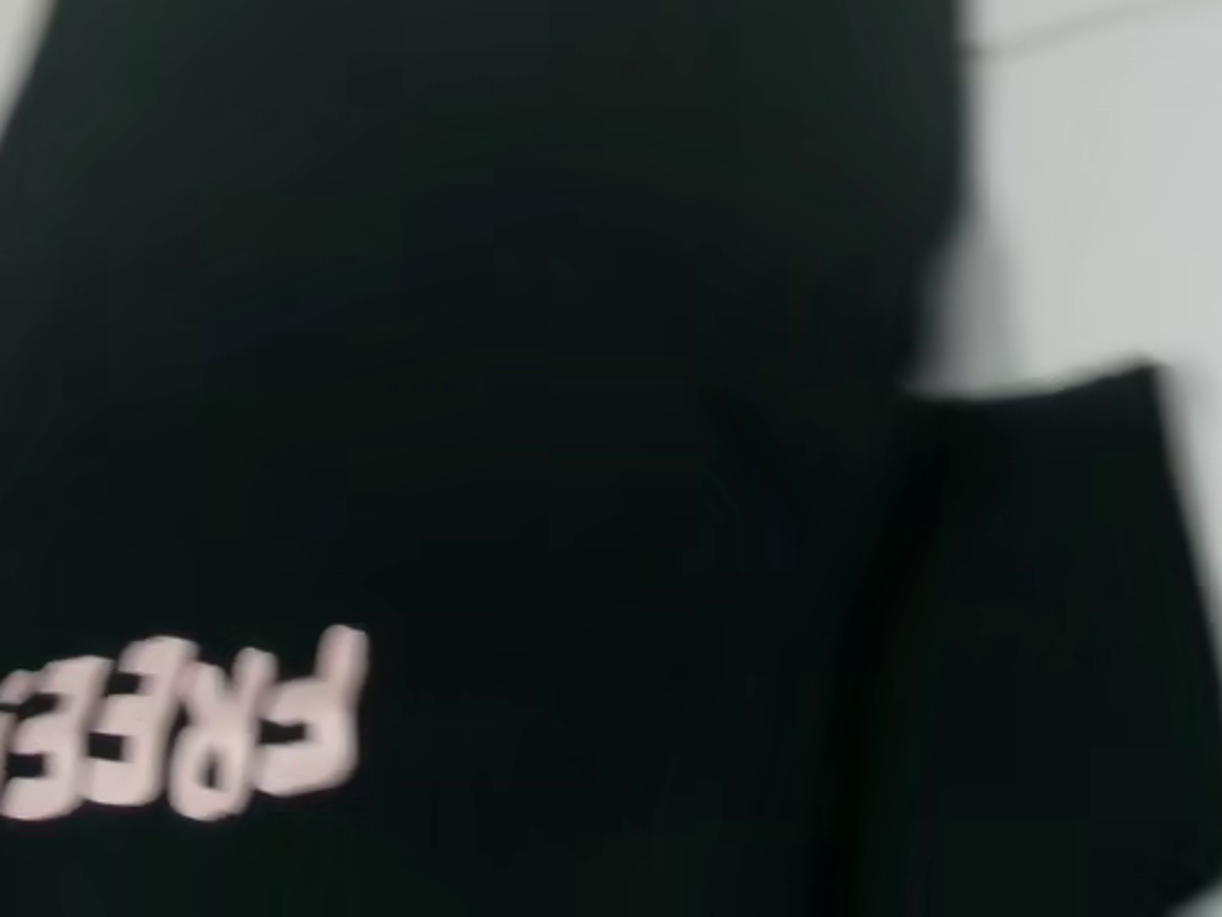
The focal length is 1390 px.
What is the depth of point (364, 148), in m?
0.551
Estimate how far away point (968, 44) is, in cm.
39.5
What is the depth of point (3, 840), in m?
0.474
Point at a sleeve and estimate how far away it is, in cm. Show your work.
Location: (1041, 766)
Edges: (874, 643), (1211, 643)
Size in pixels = 1211 − 874 = 337 px
Actual size ≈ 7.1 cm
Distance = focal length × actual size / size in pixels = 1390 × 7.1 / 337 = 29.3 cm
